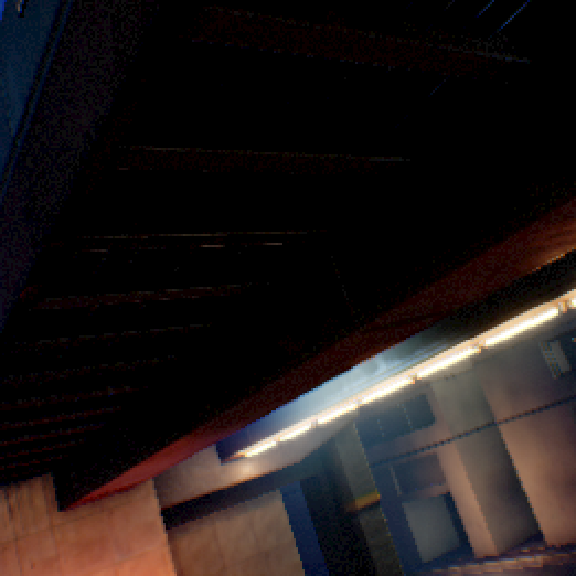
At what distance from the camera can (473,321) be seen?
1434 cm

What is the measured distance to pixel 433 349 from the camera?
15.4m

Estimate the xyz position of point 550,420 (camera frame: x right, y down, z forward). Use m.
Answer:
(12.02, 5.80, 32.79)

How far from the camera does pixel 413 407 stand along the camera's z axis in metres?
41.0

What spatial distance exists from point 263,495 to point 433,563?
54.2 ft

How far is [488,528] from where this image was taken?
36.8m

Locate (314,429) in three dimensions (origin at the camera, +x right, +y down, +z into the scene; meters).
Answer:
(1.03, 5.05, 27.09)

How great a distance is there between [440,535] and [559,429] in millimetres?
13671

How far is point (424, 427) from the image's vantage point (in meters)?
39.5

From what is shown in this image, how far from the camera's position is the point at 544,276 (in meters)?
12.7

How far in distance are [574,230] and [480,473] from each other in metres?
32.9

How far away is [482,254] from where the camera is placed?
697cm

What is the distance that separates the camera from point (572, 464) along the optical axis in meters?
32.2

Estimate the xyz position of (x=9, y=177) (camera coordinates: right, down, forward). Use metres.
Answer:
(-3.12, -1.29, 7.94)

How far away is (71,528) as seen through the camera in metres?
21.7
